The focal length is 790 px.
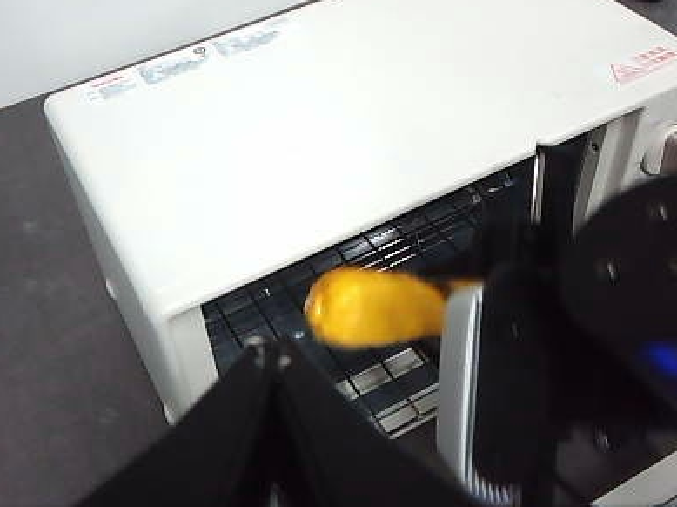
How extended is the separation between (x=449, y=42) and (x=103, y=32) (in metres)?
0.452

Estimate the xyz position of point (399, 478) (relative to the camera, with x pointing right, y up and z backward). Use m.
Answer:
(0.006, -0.024, -0.087)

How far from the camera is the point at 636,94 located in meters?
0.439

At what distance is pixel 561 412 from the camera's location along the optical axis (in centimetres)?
28.1

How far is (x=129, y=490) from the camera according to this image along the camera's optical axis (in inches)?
3.26

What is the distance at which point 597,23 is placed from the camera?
1.592ft

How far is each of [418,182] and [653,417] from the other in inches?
6.69

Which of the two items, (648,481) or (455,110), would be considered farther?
(648,481)

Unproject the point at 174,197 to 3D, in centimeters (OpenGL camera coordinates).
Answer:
(-8.6, 2.9, -40.8)

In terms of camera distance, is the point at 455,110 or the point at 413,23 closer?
the point at 455,110

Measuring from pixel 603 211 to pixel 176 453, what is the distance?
0.663 feet

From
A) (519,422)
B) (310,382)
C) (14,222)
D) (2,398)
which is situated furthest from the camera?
(14,222)

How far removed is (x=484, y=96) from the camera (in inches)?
17.61

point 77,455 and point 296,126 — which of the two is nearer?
point 296,126

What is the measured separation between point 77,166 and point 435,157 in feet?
0.649

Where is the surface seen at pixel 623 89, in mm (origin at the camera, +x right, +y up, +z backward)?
(155, 90, -442)

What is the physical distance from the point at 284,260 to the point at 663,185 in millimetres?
182

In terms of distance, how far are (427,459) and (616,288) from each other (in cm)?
29.6

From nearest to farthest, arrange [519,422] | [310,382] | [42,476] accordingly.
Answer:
[310,382] → [519,422] → [42,476]

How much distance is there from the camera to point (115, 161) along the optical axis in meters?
0.429

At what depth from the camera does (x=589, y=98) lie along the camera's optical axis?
17.32 inches

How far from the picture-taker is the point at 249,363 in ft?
0.383

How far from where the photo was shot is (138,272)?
37.8cm
